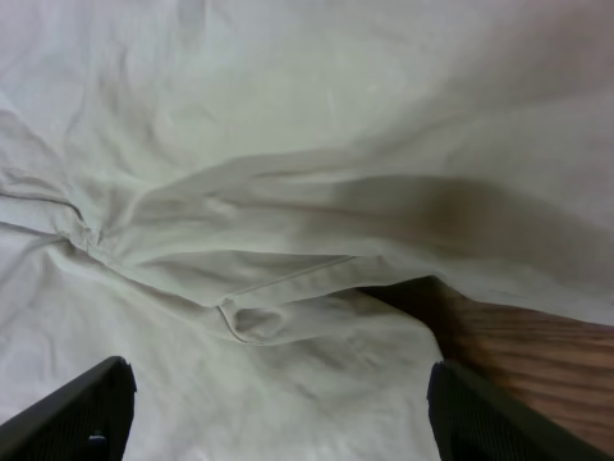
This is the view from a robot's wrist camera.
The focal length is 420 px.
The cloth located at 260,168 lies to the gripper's left.
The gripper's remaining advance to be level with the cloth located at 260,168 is five inches.
